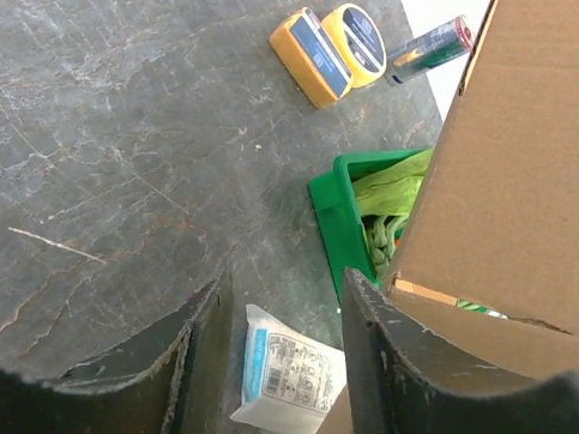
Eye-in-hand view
Q: Guess how far the spot at pixel 7,152 is from the lens.
A: 32 centimeters
Q: Between the spot at pixel 78,301 and the spot at pixel 493,405, which is nearer the lens?
A: The spot at pixel 493,405
Q: is the spot at pixel 110,97 further away than 80 centimeters from cam
Answer yes or no.
A: No
Q: how far behind the spot at pixel 77,266, depth-wise, is the spot at pixel 394,34?
A: 47 centimeters
Q: At what distance from the camera does the spot at pixel 390,180 appear?
A: 55 centimeters
